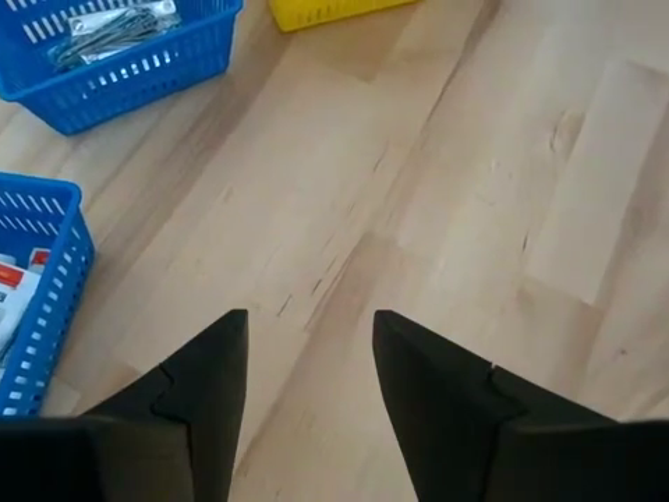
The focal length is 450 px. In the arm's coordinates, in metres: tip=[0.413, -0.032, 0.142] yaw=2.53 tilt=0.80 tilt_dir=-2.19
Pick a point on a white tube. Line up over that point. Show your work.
White tube: at (0, 290)
Where the gripper would land: (292, 410)
Error right in the image ≈ -0.152 m
Error up in the image ≈ 0.055 m
Image right, in the arm's axes = (cos(yaw), sin(yaw)) = (cos(2.53), sin(2.53)) = (-0.819, 0.574)
Image up, in the arm's axes = (-sin(yaw), cos(yaw)) = (-0.574, -0.819)
Move = error right × image right + error up × image up = -0.152 × (-0.819, 0.574) + 0.055 × (-0.574, -0.819) = (0.093, -0.132) m
Goal = tip + move = (0.413, -0.032) + (0.093, -0.132) = (0.506, -0.164) m
Distance to move = √(0.093² + (-0.132)²) = 0.161 m
Lined up already (within 0.02 m)? 0.161 ≥ 0.02, so no
